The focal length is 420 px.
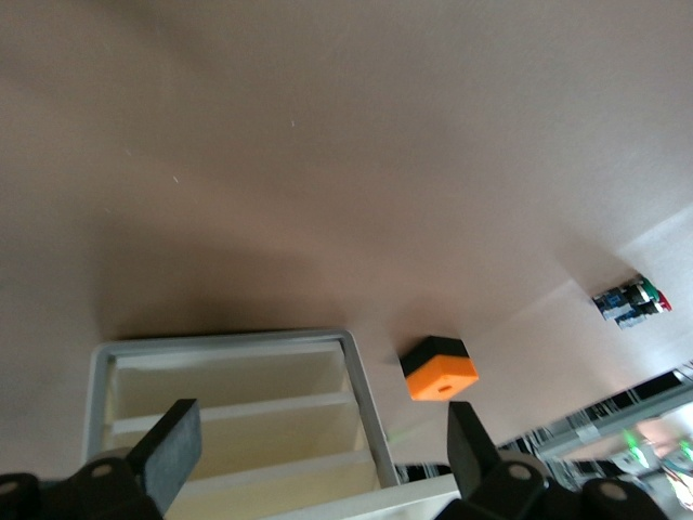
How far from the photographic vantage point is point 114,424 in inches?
15.35

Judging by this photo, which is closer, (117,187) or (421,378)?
(117,187)

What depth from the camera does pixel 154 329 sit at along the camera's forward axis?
445 mm

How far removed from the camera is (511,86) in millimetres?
310

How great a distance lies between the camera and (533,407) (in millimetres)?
1074

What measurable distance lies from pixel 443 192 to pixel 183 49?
0.24 metres

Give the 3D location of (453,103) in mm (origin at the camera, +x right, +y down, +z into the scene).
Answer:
(76, -119, 310)

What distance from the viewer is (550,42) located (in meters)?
0.29

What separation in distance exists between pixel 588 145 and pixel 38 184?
0.44 metres

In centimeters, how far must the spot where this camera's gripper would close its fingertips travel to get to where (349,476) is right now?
31.6

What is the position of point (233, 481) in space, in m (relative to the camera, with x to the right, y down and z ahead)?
(-0.109, 0.202, 0.389)

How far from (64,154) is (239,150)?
0.11 meters

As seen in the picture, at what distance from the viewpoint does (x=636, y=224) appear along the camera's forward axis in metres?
0.50

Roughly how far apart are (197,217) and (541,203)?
33.1 centimetres

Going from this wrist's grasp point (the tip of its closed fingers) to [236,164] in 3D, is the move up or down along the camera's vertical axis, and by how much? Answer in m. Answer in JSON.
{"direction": "up", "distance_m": 0.136}

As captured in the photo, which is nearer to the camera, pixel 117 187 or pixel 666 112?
pixel 117 187

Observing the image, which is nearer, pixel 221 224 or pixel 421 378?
pixel 221 224

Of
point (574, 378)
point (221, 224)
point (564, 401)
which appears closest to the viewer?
point (221, 224)

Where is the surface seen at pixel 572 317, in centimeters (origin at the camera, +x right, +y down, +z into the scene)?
(35.9, 8.6, 67.3)

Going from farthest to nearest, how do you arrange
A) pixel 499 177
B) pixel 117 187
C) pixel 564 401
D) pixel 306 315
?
pixel 564 401 > pixel 306 315 > pixel 499 177 > pixel 117 187

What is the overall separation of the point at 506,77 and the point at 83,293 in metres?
0.40

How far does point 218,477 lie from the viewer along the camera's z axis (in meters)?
0.39

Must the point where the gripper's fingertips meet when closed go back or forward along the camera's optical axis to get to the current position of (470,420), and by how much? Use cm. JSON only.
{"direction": "back", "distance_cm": 3.1}

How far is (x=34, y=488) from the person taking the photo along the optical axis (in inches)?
3.86

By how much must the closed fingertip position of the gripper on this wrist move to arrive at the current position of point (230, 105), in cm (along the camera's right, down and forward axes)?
(-6.8, -16.6, 10.9)

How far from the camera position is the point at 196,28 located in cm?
23.3

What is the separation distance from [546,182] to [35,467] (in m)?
0.83
